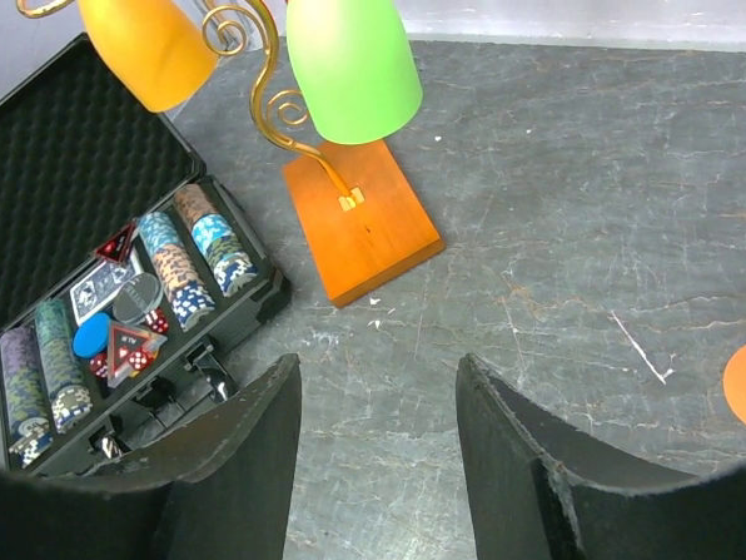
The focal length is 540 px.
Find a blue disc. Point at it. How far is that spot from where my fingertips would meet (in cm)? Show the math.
Where the fingertips would meet: pixel (378, 363), depth ≈ 15.0 cm
Blue disc: pixel (89, 338), depth ≈ 56.0 cm
Ahead = object depth − fingertip depth = 56.0 − 15.0 = 41.0 cm
Right of the fingertips ≈ -30.5 cm
Down from the fingertips ≈ 2.1 cm
Distance = √(ahead² + right² + down²) = √(41.0² + (-30.5)² + 2.1²) = 51.1 cm
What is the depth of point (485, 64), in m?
0.62
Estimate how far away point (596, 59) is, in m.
0.56
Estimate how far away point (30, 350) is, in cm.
58.6
